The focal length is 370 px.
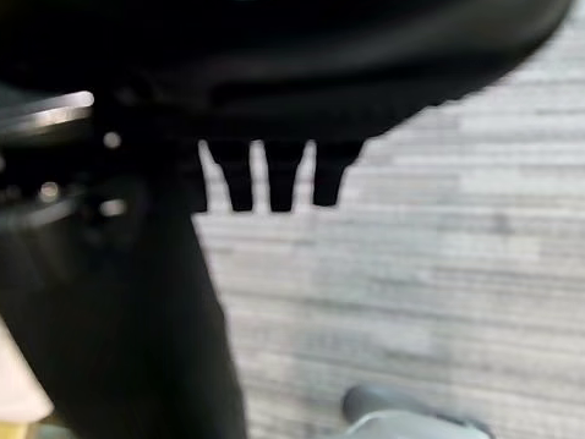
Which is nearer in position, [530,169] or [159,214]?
[159,214]

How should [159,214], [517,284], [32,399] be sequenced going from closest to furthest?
[159,214]
[32,399]
[517,284]

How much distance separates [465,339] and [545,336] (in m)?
0.097

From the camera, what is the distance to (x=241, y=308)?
632mm

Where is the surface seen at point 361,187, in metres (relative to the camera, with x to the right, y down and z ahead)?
(0.118, -0.055, 0.633)

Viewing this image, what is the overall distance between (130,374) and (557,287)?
601mm

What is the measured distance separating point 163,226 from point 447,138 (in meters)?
0.637

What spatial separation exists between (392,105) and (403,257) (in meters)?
0.551

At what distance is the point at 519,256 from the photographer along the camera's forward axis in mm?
541

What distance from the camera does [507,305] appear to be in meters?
0.526

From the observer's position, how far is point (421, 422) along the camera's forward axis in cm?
32.7

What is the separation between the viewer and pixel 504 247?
0.549 meters

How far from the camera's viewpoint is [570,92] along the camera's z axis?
58.4cm

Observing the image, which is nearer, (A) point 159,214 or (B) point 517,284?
(A) point 159,214

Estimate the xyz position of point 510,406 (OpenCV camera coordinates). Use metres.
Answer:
(0.283, 0.243, 0.489)

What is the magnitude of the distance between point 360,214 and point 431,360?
241 mm

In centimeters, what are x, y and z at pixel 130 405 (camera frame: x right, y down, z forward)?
(-2.8, 3.3, 6.4)

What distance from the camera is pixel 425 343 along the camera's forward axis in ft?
1.768

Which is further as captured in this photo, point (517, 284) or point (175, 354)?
point (517, 284)

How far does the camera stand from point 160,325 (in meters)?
0.061

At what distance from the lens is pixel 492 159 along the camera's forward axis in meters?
0.589

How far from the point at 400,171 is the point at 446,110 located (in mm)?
131

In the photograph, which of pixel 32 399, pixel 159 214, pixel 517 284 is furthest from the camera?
pixel 517 284
